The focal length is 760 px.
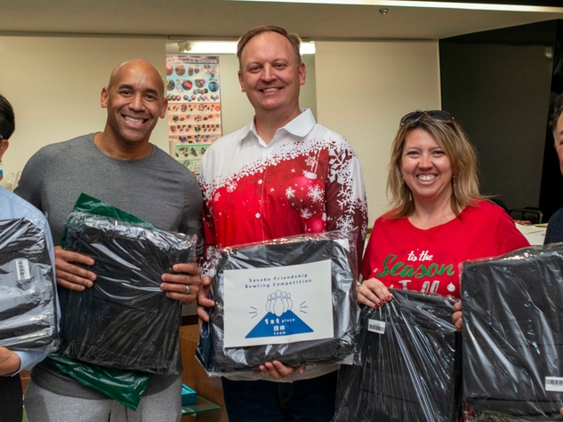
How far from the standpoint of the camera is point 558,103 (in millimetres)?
1905

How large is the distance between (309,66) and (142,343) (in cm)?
515

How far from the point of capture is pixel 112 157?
83.0 inches

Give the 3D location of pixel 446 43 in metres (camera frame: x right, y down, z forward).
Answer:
(1.57, -1.58, 7.21)

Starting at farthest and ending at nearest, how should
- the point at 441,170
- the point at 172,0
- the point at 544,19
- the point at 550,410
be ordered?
the point at 544,19 > the point at 172,0 > the point at 441,170 > the point at 550,410

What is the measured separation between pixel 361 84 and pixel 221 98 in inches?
53.9

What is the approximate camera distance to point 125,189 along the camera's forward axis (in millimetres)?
2070

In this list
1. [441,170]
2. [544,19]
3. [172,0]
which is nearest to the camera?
[441,170]

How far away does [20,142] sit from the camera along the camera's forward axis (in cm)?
583

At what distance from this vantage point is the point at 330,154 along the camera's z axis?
2.10 metres

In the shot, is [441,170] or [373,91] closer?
[441,170]

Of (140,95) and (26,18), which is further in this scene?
(26,18)

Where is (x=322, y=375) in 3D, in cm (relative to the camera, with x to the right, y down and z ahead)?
(11, 45, 208)

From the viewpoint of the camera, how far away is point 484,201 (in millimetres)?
2040

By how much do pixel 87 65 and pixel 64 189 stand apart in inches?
164

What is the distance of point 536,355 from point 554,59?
506cm

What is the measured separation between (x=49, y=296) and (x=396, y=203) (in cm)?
96

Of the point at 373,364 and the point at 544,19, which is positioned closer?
the point at 373,364

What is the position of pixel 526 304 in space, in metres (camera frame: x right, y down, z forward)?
(0.55, 0.21, 1.73)

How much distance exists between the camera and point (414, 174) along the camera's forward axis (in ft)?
6.56

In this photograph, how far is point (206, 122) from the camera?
21.1 feet

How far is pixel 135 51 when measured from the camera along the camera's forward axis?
607cm

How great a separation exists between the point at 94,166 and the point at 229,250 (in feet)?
1.51
